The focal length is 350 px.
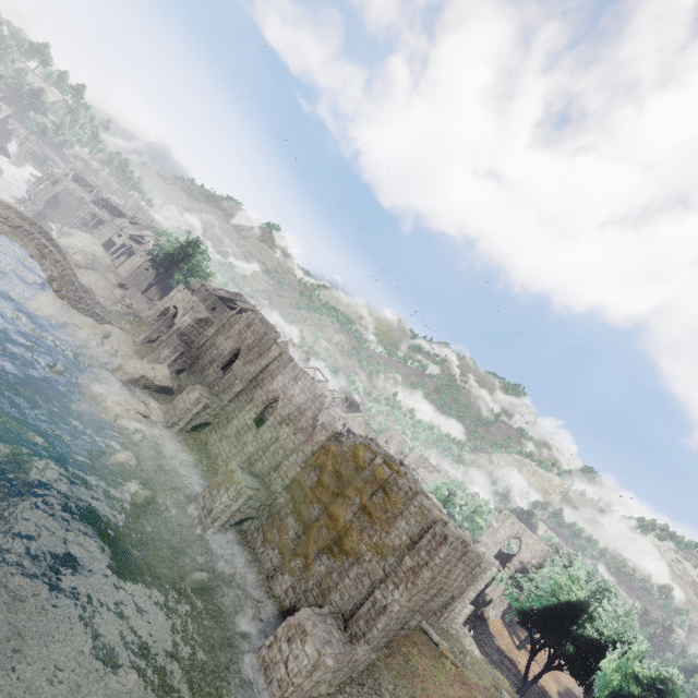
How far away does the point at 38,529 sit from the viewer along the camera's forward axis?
14117 mm

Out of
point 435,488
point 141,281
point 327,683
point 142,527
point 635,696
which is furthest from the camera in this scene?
point 141,281

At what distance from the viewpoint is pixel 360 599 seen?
57.7ft

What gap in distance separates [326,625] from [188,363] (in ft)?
88.0

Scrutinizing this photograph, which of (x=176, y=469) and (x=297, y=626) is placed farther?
(x=176, y=469)

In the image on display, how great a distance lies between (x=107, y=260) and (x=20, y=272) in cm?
2538

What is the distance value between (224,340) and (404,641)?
2811cm

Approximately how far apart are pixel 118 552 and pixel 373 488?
1264 cm

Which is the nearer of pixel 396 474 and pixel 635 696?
pixel 396 474

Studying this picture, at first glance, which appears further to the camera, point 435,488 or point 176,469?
point 435,488

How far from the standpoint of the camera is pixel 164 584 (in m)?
15.9

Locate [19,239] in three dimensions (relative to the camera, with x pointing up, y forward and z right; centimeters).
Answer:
(882, 2809, -2656)

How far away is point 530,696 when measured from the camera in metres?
28.5

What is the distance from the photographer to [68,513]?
617 inches

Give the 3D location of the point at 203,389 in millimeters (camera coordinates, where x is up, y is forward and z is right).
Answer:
(-3384, 28875, -12046)

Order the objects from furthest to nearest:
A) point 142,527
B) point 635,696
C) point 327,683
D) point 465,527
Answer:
point 465,527, point 635,696, point 142,527, point 327,683

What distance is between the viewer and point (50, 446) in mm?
18172

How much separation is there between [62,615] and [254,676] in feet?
25.3

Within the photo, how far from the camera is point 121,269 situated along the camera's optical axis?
62.9 m

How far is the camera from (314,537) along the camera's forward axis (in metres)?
20.0

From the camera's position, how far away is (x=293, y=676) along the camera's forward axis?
13.8 m

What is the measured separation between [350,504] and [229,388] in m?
15.5

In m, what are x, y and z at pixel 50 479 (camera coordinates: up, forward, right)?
(-6.17, 16.52, -14.12)
